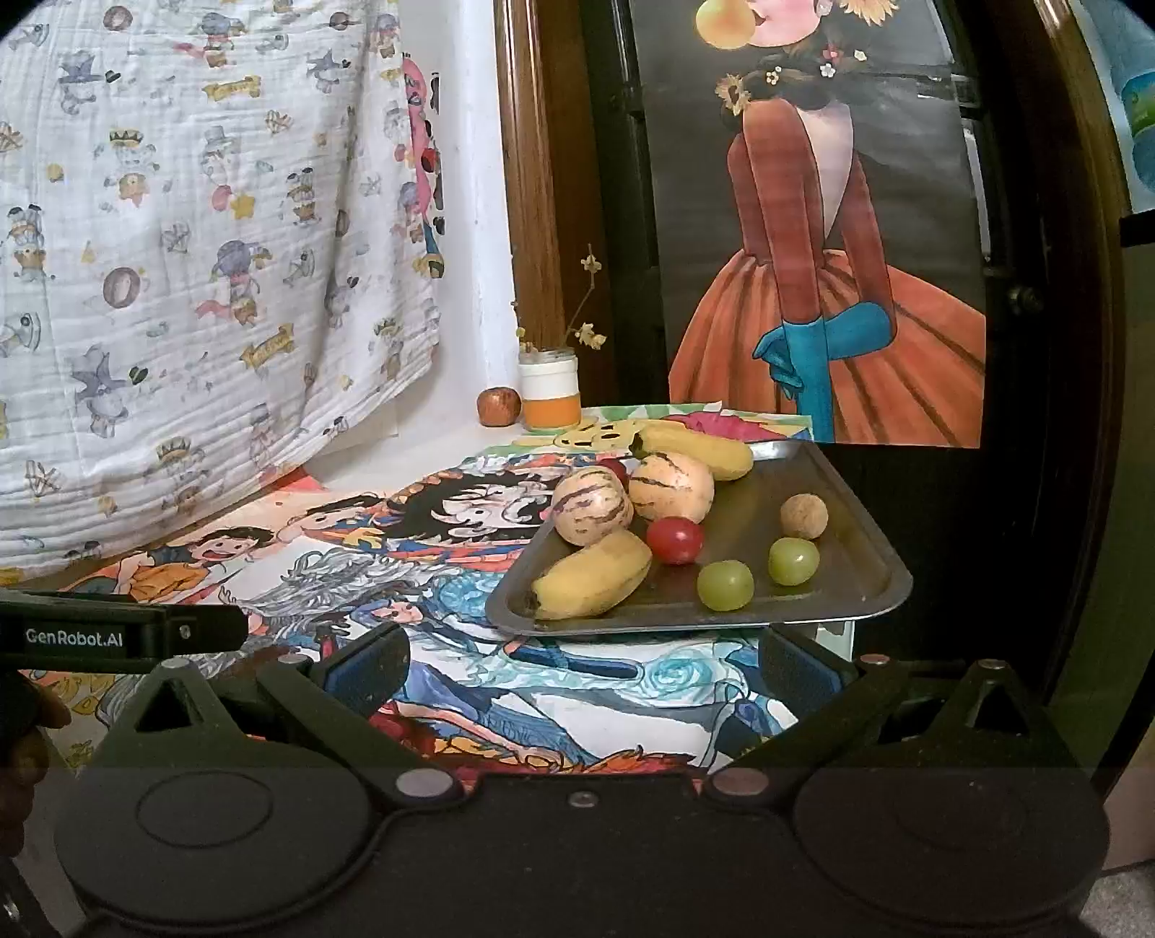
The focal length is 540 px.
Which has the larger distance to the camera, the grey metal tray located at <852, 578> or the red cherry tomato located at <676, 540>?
red cherry tomato
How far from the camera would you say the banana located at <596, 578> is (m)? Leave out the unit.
0.241
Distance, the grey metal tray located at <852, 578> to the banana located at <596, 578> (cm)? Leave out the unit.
13.0
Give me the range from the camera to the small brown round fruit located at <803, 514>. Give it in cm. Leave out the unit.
29.2
